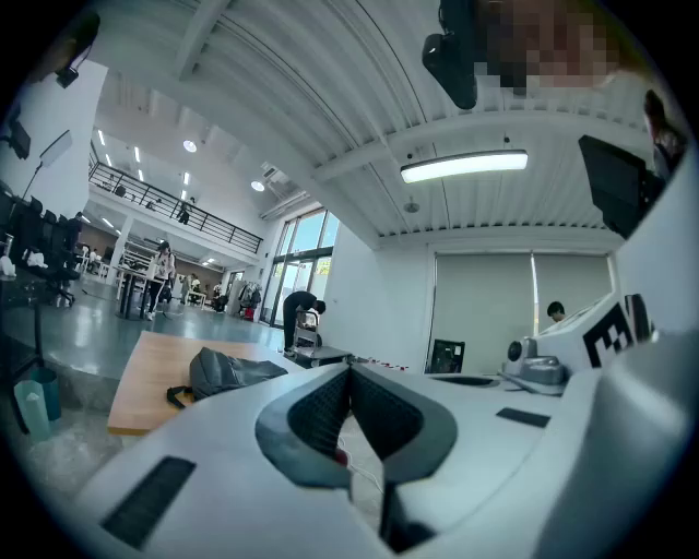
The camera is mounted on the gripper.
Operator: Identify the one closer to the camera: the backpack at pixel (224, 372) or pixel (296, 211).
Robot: the backpack at pixel (224, 372)
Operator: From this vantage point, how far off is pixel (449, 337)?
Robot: ~243 centimeters
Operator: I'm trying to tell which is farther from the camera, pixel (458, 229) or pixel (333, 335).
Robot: pixel (333, 335)
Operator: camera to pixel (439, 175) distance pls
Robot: ~129 centimeters
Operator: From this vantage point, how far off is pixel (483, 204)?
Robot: ~182 centimeters
